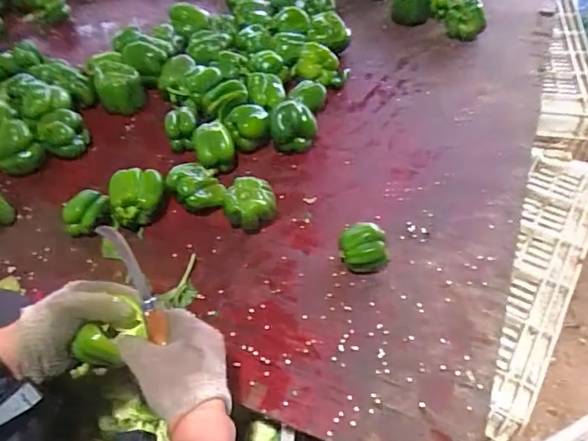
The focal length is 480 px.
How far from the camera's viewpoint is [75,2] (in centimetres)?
124.9

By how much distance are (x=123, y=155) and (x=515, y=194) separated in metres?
0.661

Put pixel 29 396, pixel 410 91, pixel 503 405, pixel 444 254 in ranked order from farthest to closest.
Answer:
pixel 410 91
pixel 444 254
pixel 503 405
pixel 29 396

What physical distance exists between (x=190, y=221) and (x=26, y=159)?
0.310m

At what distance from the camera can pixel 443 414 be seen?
0.520m

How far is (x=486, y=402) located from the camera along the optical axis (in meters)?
0.527

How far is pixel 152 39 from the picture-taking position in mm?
925

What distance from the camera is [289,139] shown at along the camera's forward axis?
801 millimetres

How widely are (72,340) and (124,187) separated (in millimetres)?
265

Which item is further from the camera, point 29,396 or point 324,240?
point 324,240

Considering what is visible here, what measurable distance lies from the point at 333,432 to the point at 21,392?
31.4 cm

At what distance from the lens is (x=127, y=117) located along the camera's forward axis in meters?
0.891

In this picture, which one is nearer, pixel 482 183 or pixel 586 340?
pixel 482 183

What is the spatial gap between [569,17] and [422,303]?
0.857 metres

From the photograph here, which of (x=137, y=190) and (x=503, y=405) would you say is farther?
(x=137, y=190)

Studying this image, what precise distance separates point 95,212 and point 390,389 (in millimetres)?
478

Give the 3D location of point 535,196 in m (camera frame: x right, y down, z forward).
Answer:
(0.380, -0.038, 0.747)

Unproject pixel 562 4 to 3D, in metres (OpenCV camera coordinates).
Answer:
(0.619, -0.498, 1.097)

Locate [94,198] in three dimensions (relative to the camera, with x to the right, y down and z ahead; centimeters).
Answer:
(-29.5, -3.3, 70.3)

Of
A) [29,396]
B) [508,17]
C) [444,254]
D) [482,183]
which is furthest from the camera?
[508,17]

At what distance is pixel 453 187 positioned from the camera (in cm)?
73.9

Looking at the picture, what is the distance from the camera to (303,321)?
611 mm

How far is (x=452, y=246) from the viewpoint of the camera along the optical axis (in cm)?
66.9
